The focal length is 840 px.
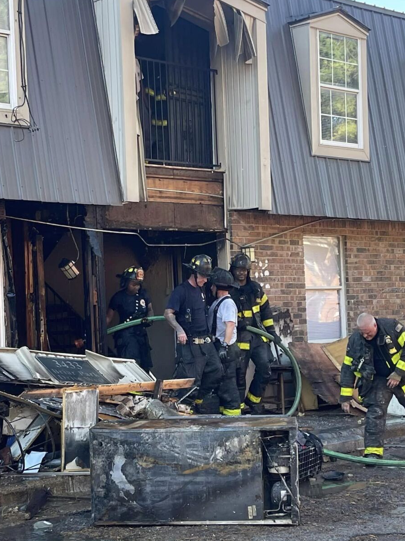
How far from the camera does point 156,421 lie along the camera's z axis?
7.07 metres

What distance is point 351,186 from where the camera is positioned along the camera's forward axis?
13.3 m

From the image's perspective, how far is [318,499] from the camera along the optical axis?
7373 mm

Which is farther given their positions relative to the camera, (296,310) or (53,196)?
(296,310)

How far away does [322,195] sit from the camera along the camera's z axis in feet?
42.2

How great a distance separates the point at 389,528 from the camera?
6401 millimetres

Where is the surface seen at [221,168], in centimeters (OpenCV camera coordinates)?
(28, -149, 1232)

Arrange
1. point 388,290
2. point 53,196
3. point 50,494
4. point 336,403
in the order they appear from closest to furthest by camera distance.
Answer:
1. point 50,494
2. point 53,196
3. point 336,403
4. point 388,290

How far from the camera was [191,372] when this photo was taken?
33.0ft

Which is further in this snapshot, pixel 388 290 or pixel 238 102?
pixel 388 290

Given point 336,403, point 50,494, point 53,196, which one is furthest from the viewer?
point 336,403

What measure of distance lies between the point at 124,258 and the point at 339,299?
11.8ft

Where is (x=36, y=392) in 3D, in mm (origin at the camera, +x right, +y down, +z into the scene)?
(-1599, 1177, 8017)

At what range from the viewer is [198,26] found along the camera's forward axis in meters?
12.4

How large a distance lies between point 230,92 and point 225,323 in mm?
3689

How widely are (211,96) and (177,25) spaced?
113cm

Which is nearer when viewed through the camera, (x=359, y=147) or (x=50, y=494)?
(x=50, y=494)

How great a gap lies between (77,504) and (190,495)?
1461 millimetres

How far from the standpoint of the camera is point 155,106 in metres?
12.0

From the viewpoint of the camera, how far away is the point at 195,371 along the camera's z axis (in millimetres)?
10058

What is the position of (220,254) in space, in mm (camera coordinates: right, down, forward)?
(265, -234, 12282)

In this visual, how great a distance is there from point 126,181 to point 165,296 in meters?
3.74

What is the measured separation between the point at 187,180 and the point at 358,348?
3887mm
